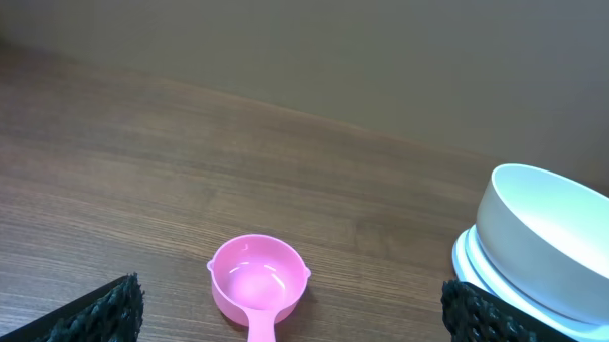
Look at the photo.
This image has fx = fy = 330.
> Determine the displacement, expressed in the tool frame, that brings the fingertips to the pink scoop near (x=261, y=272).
left by 3.3 cm / down by 12.0 cm / forward by 14.5 cm
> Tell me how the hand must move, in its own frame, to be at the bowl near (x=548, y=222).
right by 27.4 cm / down by 12.5 cm / forward by 23.0 cm
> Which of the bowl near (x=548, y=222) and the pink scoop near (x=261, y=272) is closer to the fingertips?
pink scoop
